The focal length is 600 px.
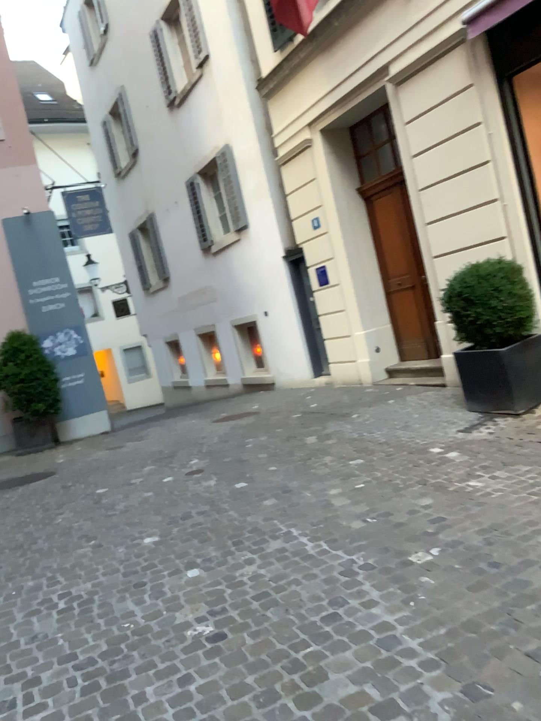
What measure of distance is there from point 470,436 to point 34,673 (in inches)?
144

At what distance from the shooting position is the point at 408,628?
2.36 m

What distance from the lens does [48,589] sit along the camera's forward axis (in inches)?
132

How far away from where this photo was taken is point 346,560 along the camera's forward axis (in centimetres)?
306

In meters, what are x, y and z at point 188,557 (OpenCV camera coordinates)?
(-0.46, 1.16, 3.43)

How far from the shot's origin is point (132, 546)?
12.4 ft

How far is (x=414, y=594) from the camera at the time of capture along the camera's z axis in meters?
2.62

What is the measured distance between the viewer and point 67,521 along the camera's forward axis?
184 inches

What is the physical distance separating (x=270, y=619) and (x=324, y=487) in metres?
1.84

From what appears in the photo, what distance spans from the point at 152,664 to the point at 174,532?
4.91 ft

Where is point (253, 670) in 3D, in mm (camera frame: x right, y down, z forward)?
(-58, 1185, 2252)

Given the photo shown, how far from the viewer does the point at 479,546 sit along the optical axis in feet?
9.82

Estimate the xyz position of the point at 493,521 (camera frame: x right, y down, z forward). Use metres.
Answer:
(1.21, 0.91, 3.27)

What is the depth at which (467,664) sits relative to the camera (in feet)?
6.86

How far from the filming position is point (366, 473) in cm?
454
